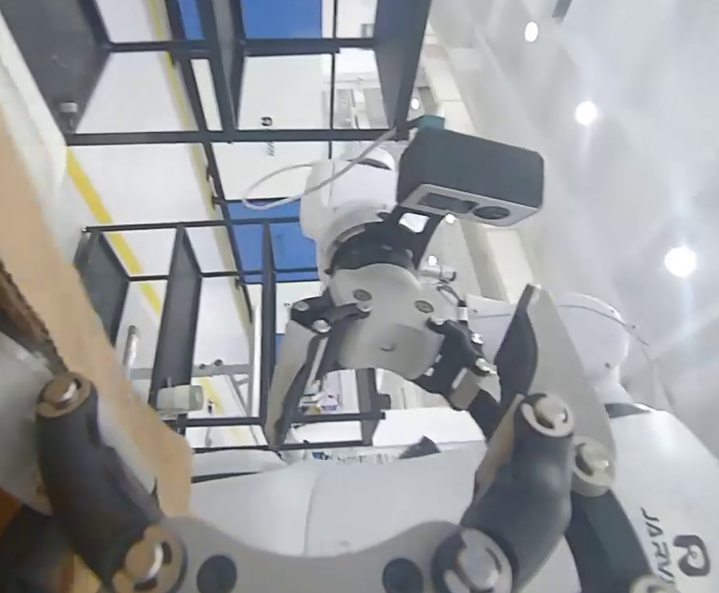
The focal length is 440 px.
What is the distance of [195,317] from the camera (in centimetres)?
173.6

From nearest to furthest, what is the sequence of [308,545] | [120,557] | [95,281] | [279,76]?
[120,557] → [308,545] → [95,281] → [279,76]

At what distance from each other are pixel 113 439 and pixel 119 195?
2262mm

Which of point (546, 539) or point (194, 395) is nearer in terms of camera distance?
point (546, 539)

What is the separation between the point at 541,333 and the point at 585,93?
541.5 cm

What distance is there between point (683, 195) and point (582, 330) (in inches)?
175.89

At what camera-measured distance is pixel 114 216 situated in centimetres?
191.2

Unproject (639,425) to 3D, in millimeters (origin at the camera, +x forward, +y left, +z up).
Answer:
(462, -278, -128)

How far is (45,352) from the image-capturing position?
8.5 cm

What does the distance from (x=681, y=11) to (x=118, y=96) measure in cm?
437.8

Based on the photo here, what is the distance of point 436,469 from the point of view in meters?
0.514

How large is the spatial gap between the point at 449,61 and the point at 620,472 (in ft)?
21.051

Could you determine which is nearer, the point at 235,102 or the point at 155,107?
the point at 235,102

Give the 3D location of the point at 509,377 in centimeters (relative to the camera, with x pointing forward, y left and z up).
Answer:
(11.1, -3.6, -1.9)

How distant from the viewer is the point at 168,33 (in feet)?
8.481

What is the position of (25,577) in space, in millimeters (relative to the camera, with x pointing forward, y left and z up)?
(69, 58, -49)

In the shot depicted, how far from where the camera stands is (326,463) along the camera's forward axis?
56.4 cm

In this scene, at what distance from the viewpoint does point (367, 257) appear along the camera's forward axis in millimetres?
293

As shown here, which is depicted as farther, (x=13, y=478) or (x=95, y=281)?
(x=95, y=281)

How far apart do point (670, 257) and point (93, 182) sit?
4.827 metres

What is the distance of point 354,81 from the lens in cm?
517.2

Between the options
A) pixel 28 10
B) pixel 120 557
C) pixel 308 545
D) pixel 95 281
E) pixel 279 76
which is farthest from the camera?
pixel 279 76

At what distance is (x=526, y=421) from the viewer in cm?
8.3
